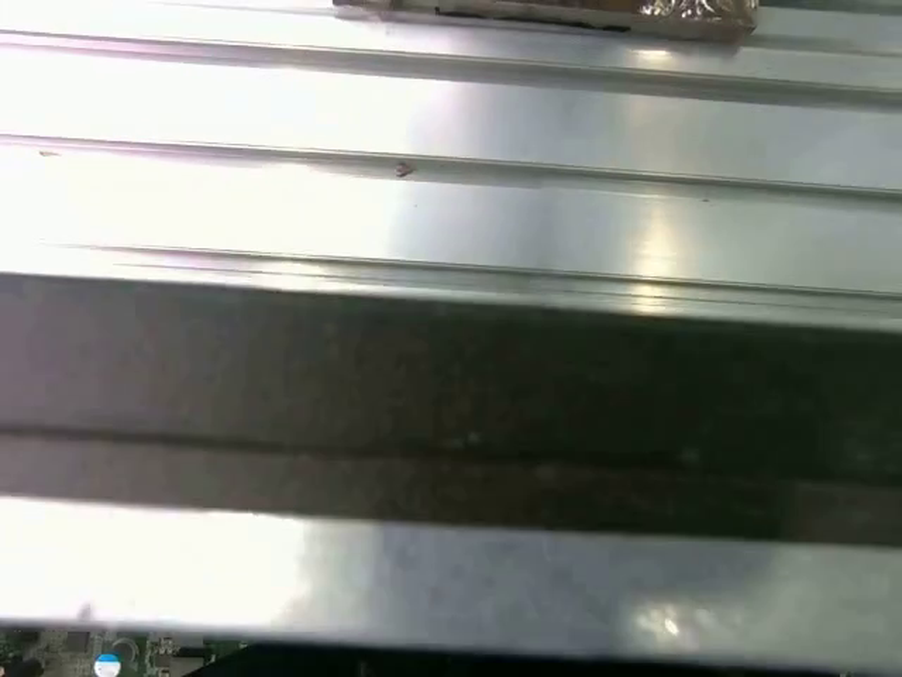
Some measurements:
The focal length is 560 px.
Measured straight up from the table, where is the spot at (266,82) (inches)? 0.0 inches
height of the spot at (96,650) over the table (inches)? 1.7 inches
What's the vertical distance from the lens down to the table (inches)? 8.4 inches
